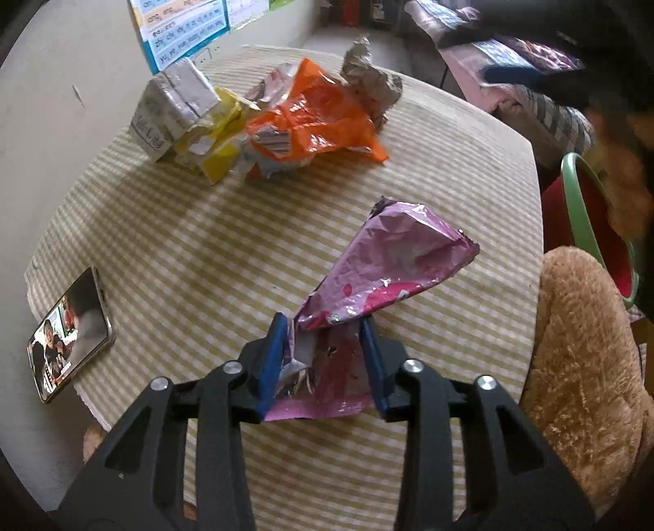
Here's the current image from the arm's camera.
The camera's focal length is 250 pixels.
[request] The orange wrapper at pixel <314, 114> is how far from the camera? Round it.
[reply] roughly 18 cm
[request] Range to the striped tablecloth at pixel <203, 245>? Round it.
[reply] roughly 17 cm
[request] farther from camera: the spot at pixel <239, 188> or the crumpled pink wrapper at pixel <384, 260>?
[reply] the spot at pixel <239, 188>
[request] How far is the spot at pixel <323, 449> from me, looking through this camera? Round it.
[reply] roughly 12 cm
[request] How much farther than the spot at pixel <258, 278> is the spot at pixel <335, 57> from the camera? Round it.
[reply] roughly 14 cm
[request] Depth to the spot at pixel <486, 415>, please. Round it.
[reply] roughly 5 cm
